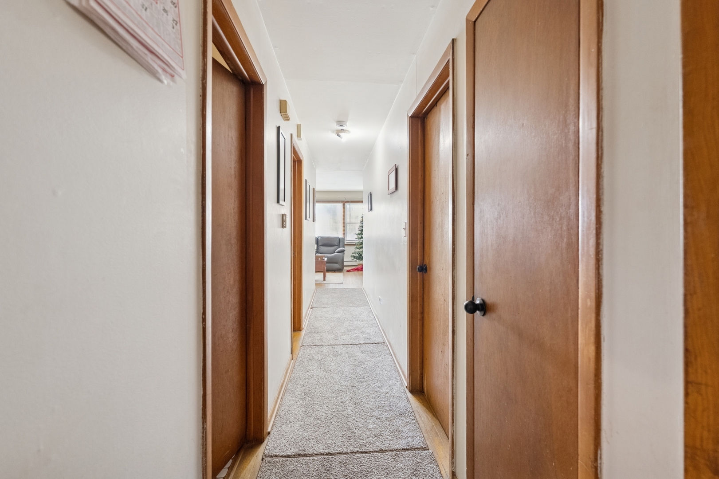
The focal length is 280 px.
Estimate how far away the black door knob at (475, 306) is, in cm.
106.8
